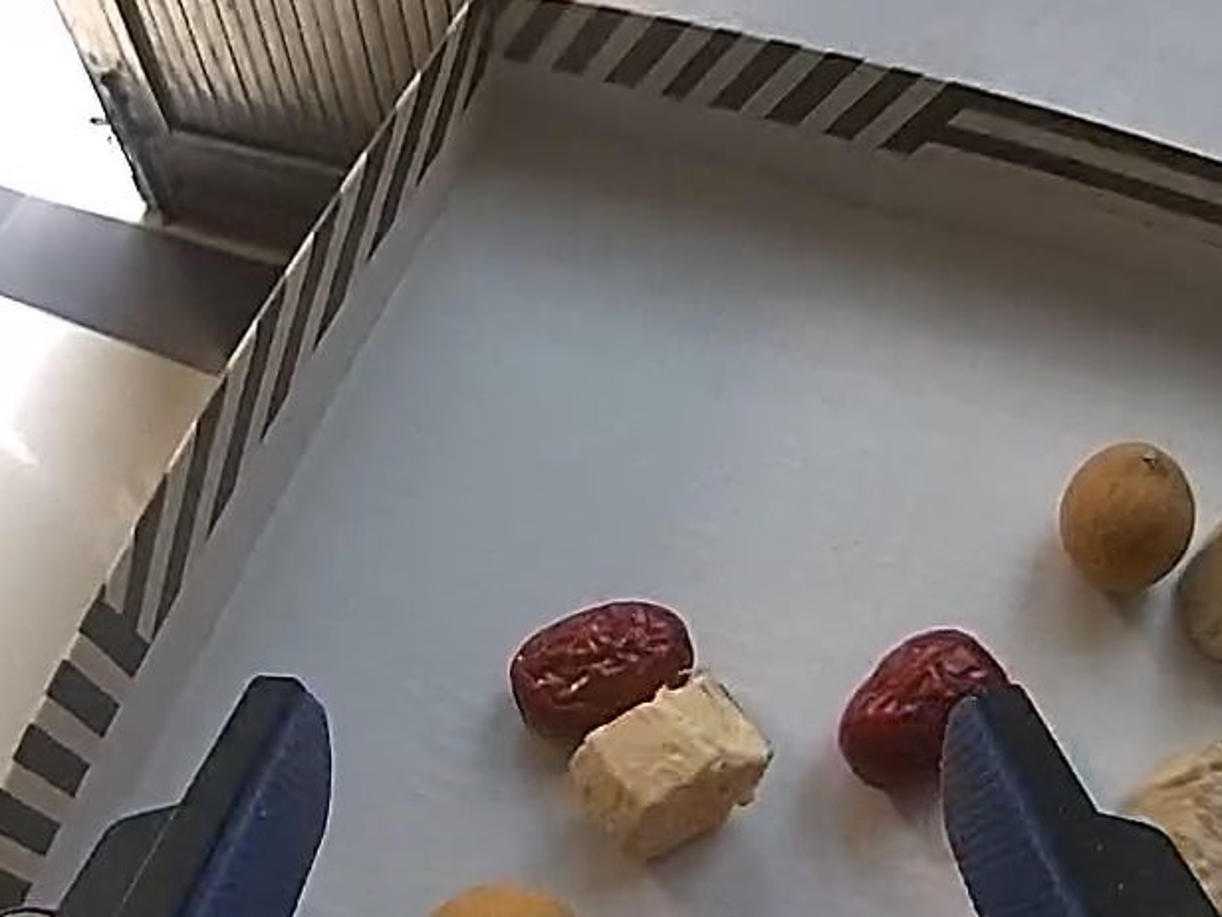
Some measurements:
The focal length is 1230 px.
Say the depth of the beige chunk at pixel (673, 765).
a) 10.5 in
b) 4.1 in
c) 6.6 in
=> c
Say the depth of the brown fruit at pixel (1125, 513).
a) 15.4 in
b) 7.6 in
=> b
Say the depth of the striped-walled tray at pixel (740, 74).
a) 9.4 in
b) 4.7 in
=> a
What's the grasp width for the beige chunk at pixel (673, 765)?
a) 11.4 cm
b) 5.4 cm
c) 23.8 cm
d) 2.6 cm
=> d
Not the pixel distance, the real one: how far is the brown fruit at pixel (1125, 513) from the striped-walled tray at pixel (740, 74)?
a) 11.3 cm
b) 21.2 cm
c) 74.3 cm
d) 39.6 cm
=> a
